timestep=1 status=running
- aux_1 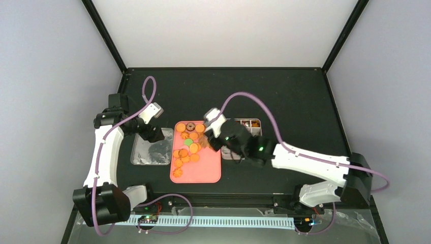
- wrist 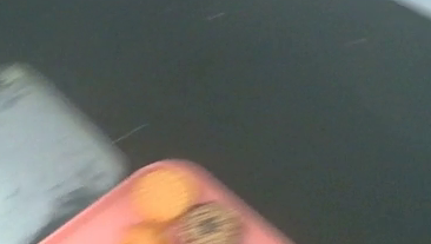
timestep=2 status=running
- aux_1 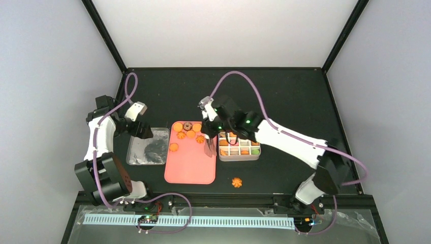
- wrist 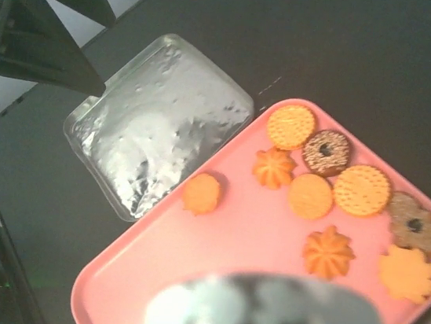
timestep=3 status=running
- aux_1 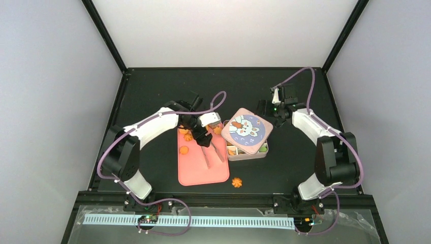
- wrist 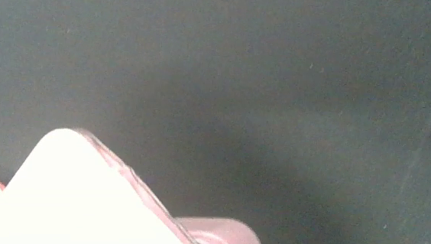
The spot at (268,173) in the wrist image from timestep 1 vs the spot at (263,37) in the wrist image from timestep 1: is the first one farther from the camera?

no

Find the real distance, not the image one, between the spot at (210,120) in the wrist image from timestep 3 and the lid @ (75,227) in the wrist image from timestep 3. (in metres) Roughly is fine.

About 0.10 meters apart.

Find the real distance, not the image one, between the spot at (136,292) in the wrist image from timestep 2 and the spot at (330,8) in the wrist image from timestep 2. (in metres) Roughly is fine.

About 0.37 meters, straight-line.

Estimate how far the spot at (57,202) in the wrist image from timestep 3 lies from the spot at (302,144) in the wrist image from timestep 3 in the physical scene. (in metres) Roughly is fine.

0.13 meters

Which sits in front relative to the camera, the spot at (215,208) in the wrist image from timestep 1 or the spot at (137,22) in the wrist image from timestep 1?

I'd say the spot at (215,208) in the wrist image from timestep 1.

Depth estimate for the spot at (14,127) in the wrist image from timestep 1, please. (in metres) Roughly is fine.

Somewhere near 0.44 meters.

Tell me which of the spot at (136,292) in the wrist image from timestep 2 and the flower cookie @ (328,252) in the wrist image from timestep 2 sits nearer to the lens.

That would be the flower cookie @ (328,252) in the wrist image from timestep 2.

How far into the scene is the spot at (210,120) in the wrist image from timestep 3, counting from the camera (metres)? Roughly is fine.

About 0.21 meters from the camera.

